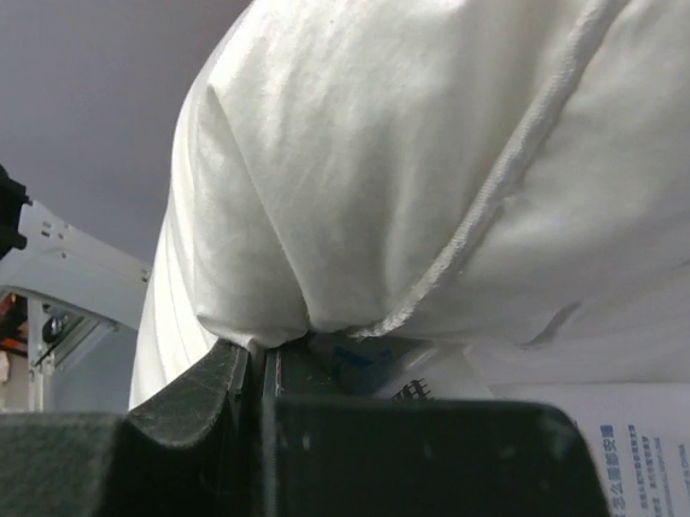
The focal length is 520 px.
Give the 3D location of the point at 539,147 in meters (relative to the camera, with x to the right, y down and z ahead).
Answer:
(0.037, -0.021, 0.104)

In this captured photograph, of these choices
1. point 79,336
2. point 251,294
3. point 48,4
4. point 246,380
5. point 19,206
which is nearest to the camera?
point 246,380

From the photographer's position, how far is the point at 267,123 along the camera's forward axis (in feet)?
0.347

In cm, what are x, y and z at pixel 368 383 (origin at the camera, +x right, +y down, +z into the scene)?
(0.5, 3.0, 12.5)

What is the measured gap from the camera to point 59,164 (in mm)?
696

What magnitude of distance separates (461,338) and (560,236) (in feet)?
0.104

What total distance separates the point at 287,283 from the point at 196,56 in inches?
25.51

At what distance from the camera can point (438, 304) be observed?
11.6 cm

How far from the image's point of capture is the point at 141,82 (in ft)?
2.189

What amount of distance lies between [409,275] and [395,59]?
0.141 feet

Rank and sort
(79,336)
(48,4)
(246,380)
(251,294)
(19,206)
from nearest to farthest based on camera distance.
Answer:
1. (246,380)
2. (251,294)
3. (19,206)
4. (48,4)
5. (79,336)

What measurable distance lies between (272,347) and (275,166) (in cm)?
3.8

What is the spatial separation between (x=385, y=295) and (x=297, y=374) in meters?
0.030

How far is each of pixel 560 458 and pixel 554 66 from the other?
0.084 metres

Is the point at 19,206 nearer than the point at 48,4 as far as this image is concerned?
Yes

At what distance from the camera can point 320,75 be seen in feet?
0.341

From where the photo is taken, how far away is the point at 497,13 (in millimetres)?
97

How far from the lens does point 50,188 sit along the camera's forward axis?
28.10 inches

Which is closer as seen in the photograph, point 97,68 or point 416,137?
point 416,137

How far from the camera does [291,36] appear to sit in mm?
107

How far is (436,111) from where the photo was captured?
10.0cm

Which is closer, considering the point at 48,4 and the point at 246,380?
the point at 246,380

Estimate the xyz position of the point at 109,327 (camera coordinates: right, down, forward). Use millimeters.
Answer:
(-413, 120, 875)
